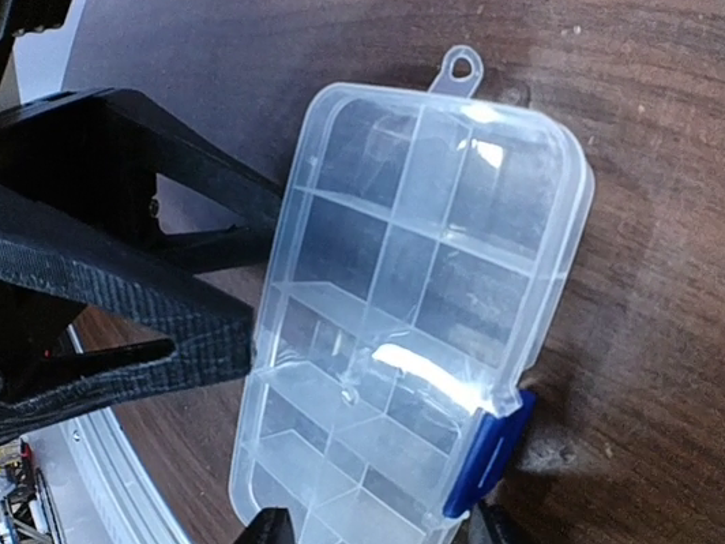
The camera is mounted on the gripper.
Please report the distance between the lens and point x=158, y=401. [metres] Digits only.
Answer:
0.210
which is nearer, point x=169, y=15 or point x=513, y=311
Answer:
point x=513, y=311
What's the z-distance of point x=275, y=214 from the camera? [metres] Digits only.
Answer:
0.125
